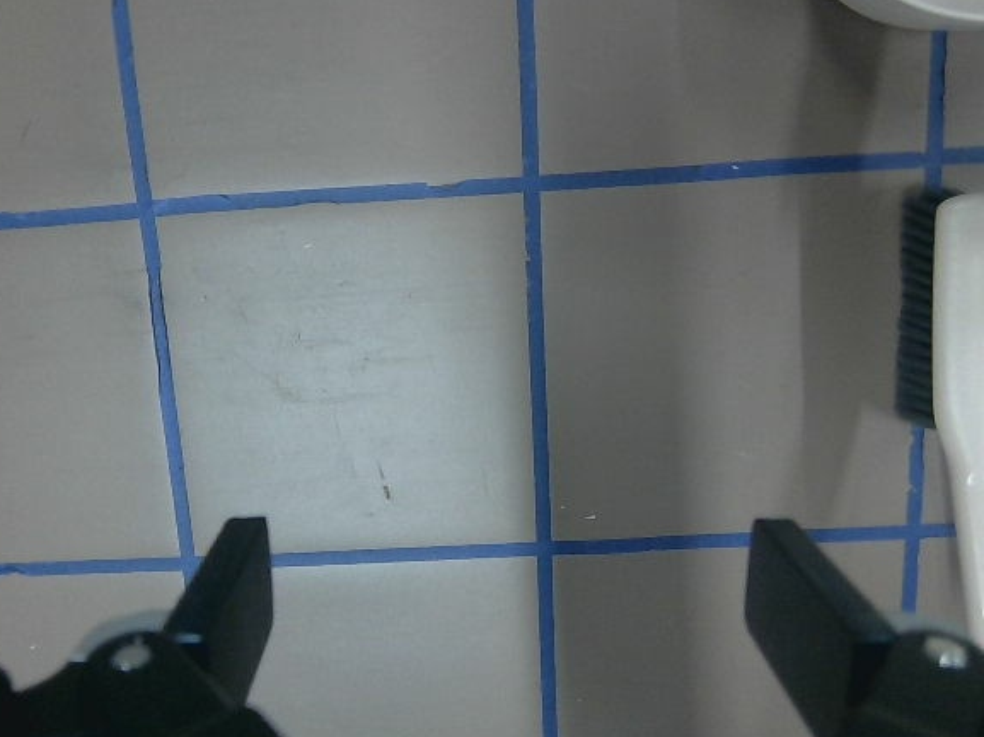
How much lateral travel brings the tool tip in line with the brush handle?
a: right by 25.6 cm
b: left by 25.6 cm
a: right by 25.6 cm

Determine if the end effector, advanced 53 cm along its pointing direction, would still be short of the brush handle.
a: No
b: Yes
a: No

